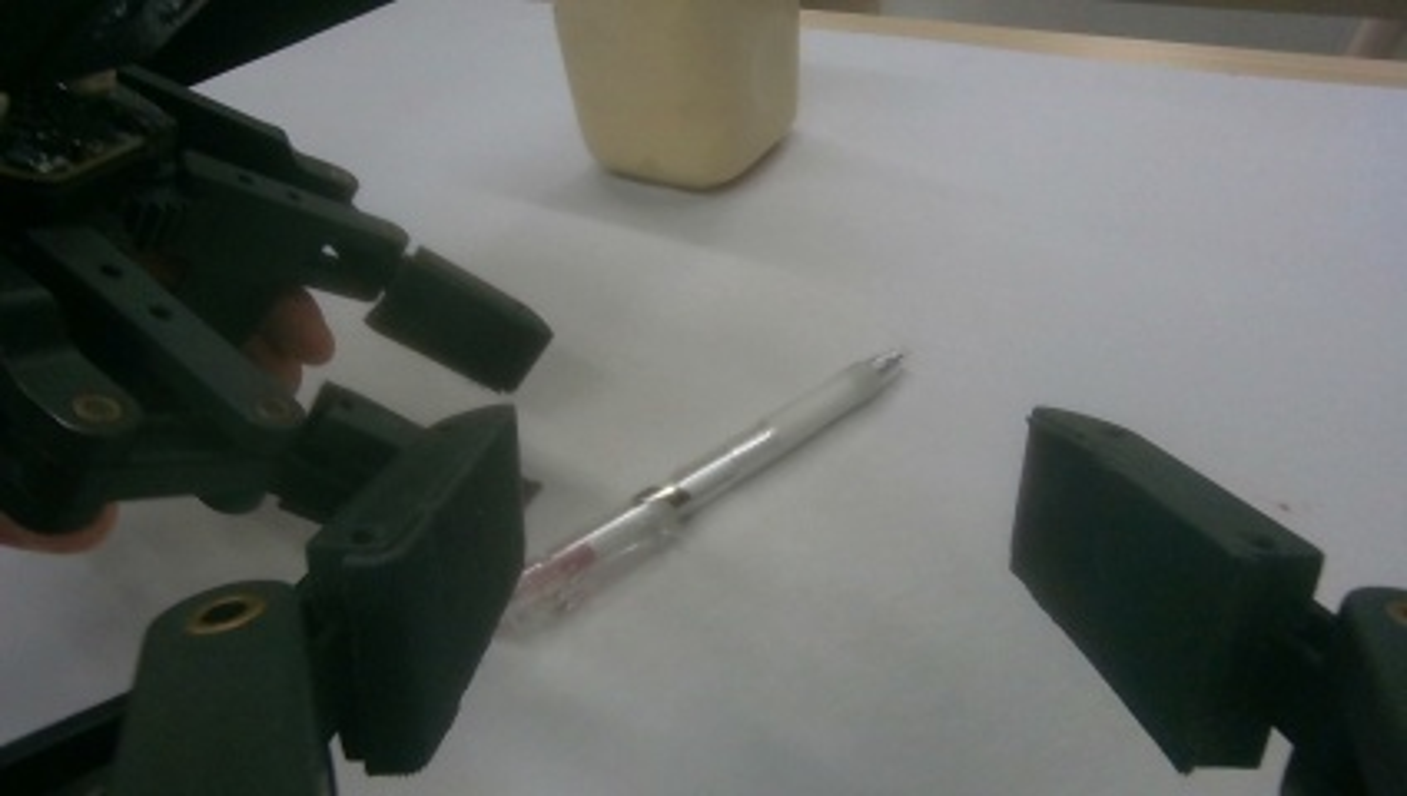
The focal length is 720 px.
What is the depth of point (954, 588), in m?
0.17
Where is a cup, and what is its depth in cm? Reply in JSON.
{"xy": [678, 81], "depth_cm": 27.9}
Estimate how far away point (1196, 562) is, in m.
0.07
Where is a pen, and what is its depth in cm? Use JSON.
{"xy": [731, 465], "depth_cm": 19.8}
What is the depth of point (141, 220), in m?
0.14
